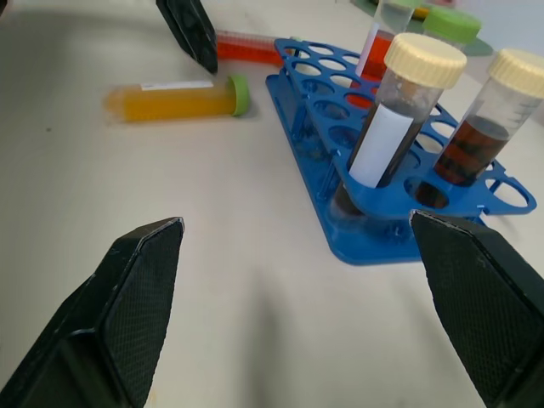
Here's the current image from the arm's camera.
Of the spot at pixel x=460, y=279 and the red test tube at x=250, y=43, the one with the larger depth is the red test tube at x=250, y=43.
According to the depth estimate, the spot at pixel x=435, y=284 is 3 inches from the camera.
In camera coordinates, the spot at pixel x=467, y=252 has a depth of 3 inches.
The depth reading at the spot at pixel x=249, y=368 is 6 inches.
